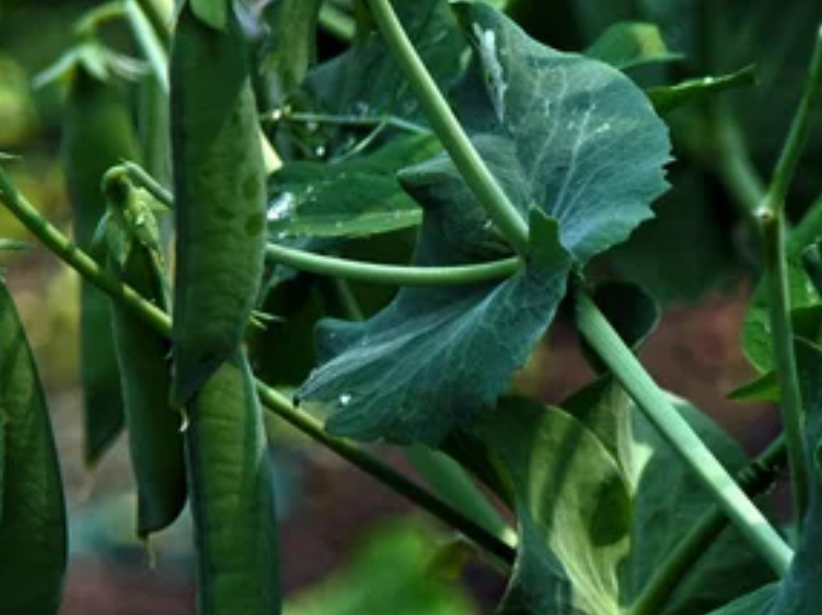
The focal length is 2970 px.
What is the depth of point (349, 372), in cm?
47.4
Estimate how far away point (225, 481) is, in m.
0.46
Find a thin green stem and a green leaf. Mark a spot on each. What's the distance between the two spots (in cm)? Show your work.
Thin green stem: at (441, 110), depth ~ 45.7 cm
Green leaf: at (553, 179), depth ~ 48.0 cm
Gap across the image ~ 2.0 cm
Depth gap = 48.0 - 45.7 = 2.3 cm
Distance = sqrt(gap across the image**2 + depth gap**2) = sqrt(2.0**2 + 2.3**2) = 3.0 cm
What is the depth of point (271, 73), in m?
0.50
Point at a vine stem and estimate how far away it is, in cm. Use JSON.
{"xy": [162, 326], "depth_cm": 47.5}
